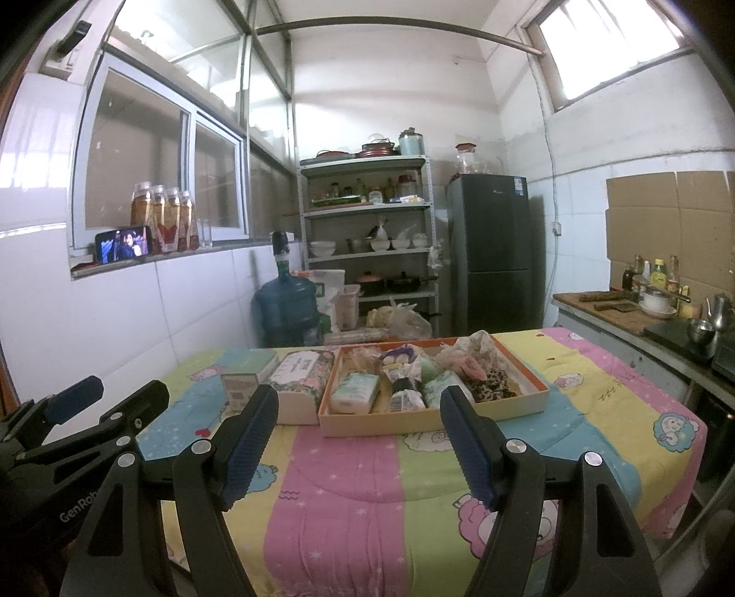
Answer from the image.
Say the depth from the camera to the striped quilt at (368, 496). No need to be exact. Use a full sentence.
The striped quilt at (368, 496) sits 0.2 m from the camera.

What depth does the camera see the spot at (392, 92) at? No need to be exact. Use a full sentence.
Along the camera's viewing axis, the spot at (392, 92) is 2.1 m out.

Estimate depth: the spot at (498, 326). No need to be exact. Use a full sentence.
The photo places the spot at (498, 326) at a depth of 2.1 m.

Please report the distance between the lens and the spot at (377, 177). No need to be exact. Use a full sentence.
The spot at (377, 177) appears at a camera distance of 2.3 m.

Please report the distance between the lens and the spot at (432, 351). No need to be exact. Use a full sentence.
As far as I can tell, the spot at (432, 351) is 0.5 m from the camera.

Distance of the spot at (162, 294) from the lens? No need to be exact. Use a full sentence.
As far as I can tell, the spot at (162, 294) is 0.6 m from the camera.

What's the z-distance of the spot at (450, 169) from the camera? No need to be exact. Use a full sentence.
The depth of the spot at (450, 169) is 2.2 m.

